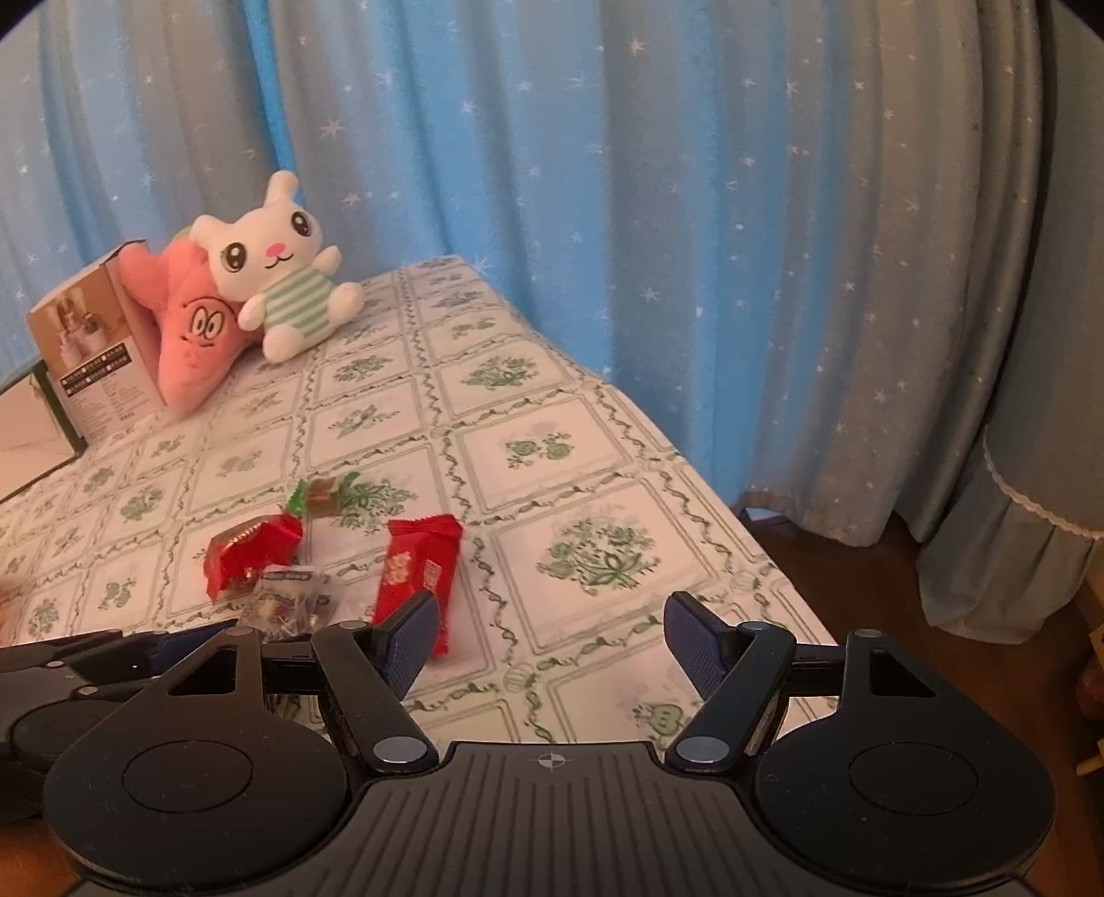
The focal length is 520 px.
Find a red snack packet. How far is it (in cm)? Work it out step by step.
Location: (423, 549)
Edges: (380, 577), (450, 586)
Size in pixels = √((450 - 380)² + (586 - 577)²) = 71 px
True size ≈ 3.0 cm
Distance = focal length · true size / size in pixels = 520 · 3.0 / 71 = 22.0 cm
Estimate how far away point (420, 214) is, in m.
0.606
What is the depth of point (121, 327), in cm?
38.1
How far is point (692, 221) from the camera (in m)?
0.638
